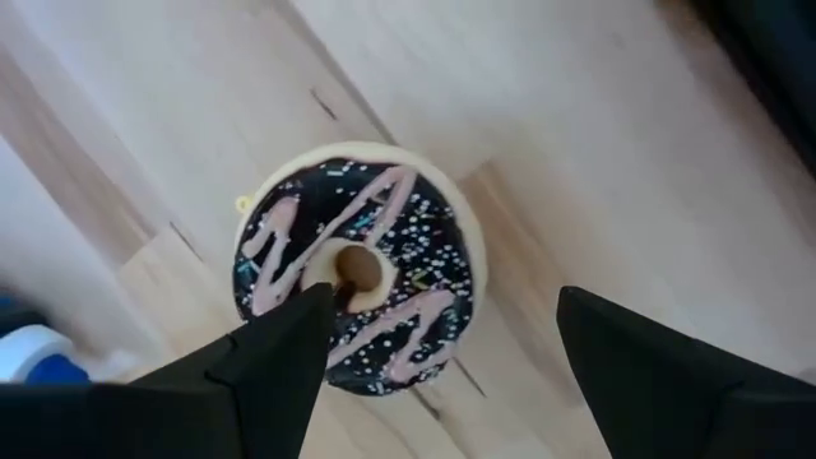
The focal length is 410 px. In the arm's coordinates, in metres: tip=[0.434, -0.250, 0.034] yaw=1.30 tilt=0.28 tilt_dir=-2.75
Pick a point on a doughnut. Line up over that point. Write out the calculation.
Doughnut: at (361, 223)
Spot straight below the gripper: (450, 294)
Error right in the image: about -0.025 m
Error up in the image: about 0.020 m
Image right, in the arm's axes = (cos(yaw), sin(yaw)) = (cos(1.30), sin(1.30)) = (0.267, 0.964)
Image up, in the arm's axes = (-sin(yaw), cos(yaw)) = (-0.964, 0.267)
Move = error right * image right + error up * image up = -0.025 * (0.267, 0.964) + 0.020 * (-0.964, 0.267) = (-0.026, -0.019) m
Goal = tip + move = (0.434, -0.250) + (-0.026, -0.019) = (0.408, -0.269) m
Length of the move = sqrt((-0.026)^2 + (-0.019)^2) = 0.032 m
Lined up before moving (within 0.02 m)? 0.032 >= 0.02, so no
